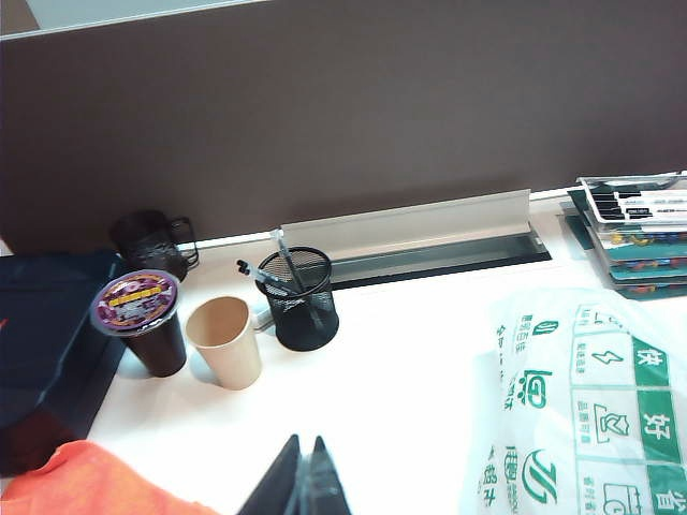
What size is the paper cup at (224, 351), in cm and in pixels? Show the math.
Real size: about 10.6 cm
Edges: (212, 300), (233, 389)
Size in the image = sqrt((233 - 212)^2 + (389 - 300)^2) = 91 px
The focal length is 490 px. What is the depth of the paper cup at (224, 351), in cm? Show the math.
Depth = focal length * real size / size in the image = 490 * 10.6 / 91 = 57.1 cm
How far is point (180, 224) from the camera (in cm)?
71.8
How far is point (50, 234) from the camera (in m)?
0.73
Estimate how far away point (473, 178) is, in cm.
72.5
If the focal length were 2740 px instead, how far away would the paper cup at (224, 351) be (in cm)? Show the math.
Depth = focal length * real size / size in the image = 2740 * 10.6 / 91 = 319.2 cm
